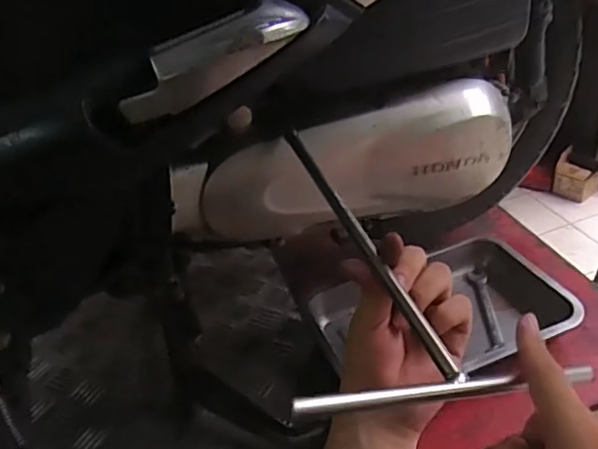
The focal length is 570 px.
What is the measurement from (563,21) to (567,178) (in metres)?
1.243

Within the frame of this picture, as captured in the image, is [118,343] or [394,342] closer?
[394,342]

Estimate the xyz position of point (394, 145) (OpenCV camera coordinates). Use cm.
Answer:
(9.0, -7.4, 53.6)

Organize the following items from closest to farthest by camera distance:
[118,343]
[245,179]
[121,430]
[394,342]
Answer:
[394,342], [245,179], [121,430], [118,343]

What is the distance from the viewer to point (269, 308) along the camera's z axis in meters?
0.818

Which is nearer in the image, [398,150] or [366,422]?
[366,422]

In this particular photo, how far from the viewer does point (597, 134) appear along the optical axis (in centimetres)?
181.4

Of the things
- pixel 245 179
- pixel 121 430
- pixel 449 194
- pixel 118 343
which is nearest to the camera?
pixel 245 179

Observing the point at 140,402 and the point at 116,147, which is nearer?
the point at 116,147

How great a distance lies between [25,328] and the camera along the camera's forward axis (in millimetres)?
447

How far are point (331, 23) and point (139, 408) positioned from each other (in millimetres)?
526

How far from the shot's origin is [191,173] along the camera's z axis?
49.2 cm

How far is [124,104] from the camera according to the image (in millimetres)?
368

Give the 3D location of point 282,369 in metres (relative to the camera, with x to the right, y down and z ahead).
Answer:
(-0.020, 0.180, 0.712)

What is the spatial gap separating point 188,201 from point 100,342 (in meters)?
0.415

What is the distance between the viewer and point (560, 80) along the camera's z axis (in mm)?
769

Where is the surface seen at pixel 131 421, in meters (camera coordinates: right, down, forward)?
(-0.202, 0.238, 0.699)

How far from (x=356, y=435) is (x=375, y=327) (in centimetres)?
7.4

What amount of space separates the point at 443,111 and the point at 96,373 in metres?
0.560

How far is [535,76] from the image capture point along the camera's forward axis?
2.161 feet

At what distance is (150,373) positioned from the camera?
2.443ft

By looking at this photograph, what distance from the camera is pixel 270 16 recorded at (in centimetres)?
36.6

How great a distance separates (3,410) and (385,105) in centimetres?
39.5
